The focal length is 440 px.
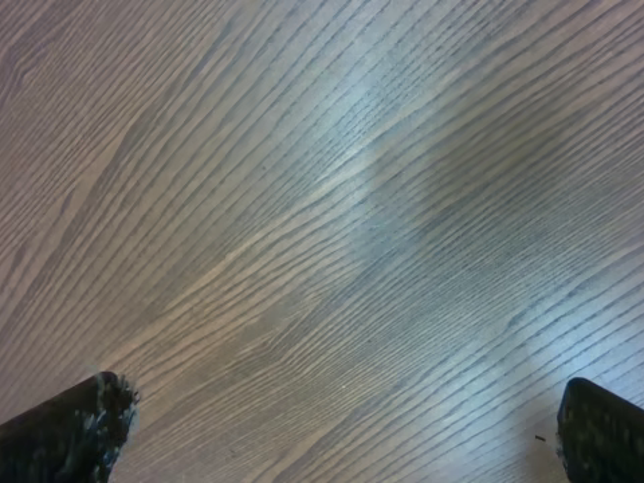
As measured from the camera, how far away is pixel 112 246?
36.8 centimetres

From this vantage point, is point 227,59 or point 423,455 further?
point 423,455

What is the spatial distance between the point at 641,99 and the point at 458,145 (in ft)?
0.366

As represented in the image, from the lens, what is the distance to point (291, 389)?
0.368 metres

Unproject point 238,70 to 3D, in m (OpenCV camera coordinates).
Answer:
(-0.057, -0.118, 0.303)

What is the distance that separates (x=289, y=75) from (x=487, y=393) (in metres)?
0.277

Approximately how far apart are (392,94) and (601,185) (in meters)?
0.148

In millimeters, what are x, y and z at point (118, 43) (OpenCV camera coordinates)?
(-144, -141, 317)

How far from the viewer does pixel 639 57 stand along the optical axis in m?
0.244

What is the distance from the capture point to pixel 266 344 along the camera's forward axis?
0.361 m

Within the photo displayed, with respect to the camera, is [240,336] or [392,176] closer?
[392,176]

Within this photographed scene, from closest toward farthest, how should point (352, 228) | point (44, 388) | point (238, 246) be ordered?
1. point (352, 228)
2. point (238, 246)
3. point (44, 388)

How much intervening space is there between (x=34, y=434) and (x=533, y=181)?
286 mm

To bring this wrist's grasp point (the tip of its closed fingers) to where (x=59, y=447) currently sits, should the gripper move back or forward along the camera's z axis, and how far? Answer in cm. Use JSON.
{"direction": "back", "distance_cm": 2.2}

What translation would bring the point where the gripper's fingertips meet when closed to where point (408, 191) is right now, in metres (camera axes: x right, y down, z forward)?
(0.054, -0.069, 0.204)

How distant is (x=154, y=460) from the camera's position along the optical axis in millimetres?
428

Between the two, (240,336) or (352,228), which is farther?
(240,336)

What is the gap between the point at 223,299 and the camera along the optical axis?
358 mm

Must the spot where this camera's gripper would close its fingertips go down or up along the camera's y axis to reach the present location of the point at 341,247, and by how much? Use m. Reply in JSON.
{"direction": "up", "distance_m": 0.030}

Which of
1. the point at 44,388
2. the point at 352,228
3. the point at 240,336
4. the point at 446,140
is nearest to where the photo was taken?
the point at 446,140

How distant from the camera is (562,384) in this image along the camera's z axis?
31.2 cm

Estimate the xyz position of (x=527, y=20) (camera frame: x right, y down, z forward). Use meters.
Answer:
(0.125, -0.134, 0.253)

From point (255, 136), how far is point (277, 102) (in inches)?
1.12

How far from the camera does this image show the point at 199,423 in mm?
401

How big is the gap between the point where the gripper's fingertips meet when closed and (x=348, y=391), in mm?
276

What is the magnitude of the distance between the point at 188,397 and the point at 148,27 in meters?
0.301

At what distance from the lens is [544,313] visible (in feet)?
0.987
